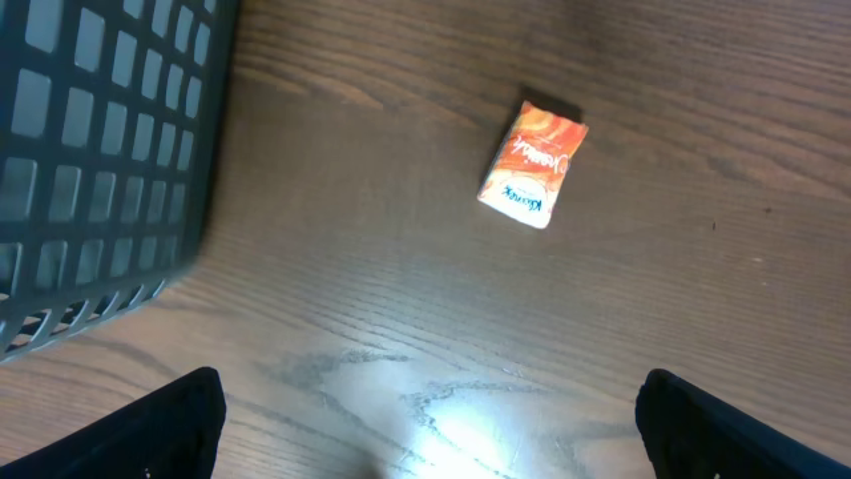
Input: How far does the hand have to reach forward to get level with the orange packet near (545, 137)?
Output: 214 mm
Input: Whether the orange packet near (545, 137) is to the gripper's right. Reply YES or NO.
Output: YES
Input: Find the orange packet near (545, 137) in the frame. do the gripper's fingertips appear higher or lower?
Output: lower
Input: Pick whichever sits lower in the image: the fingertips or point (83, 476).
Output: point (83, 476)
